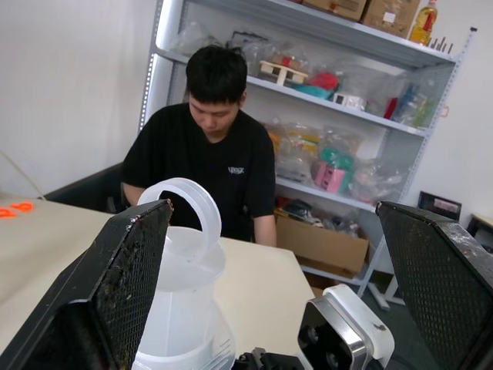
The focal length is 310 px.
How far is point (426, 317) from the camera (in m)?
0.078
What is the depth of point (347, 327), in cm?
16.6
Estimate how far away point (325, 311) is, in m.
0.177
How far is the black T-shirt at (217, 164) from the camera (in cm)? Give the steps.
Physical span ~ 48.3 cm
Edge pixels: (145, 126), (274, 195)
Span in the image = sqrt((274 - 145)**2 + (195 - 126)**2) = 146 px
Distance = focal length * physical span / span in the image = 310 * 48.3 / 146 = 102.6 cm
